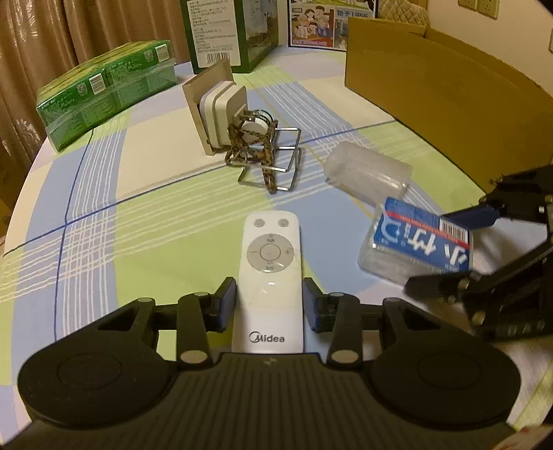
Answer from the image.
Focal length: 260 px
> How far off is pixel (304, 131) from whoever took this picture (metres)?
Around 0.296 metres.
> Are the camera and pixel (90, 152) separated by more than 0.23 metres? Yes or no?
yes
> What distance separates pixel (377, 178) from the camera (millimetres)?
About 204 millimetres from the camera.
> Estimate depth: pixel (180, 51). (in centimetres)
Roughly 109.6 centimetres.
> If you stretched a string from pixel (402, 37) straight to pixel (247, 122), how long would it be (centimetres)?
Just about 22.4 centimetres.
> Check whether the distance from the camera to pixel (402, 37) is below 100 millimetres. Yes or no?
no
